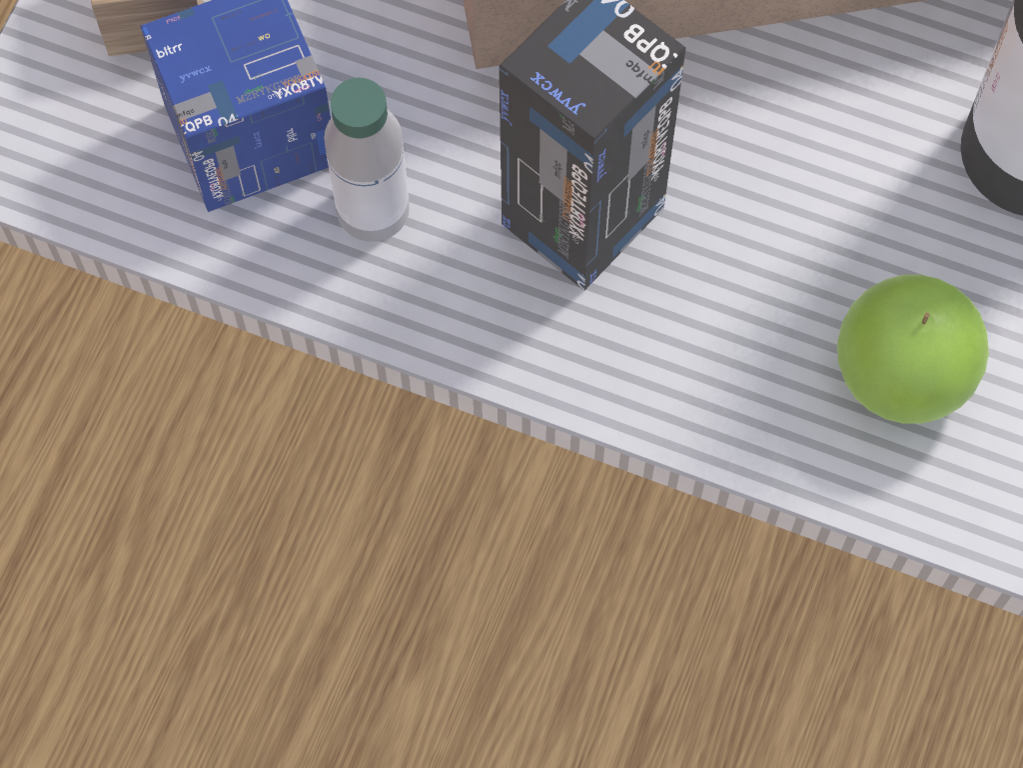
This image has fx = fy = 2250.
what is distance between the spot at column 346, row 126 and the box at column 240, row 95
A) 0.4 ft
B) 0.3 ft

B) 0.3 ft

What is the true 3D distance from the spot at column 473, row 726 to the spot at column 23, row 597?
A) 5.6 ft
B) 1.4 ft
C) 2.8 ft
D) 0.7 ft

B) 1.4 ft

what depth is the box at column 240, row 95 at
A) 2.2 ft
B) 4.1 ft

B) 4.1 ft

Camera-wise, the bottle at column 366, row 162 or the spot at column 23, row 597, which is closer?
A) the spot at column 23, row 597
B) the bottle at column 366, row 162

B) the bottle at column 366, row 162

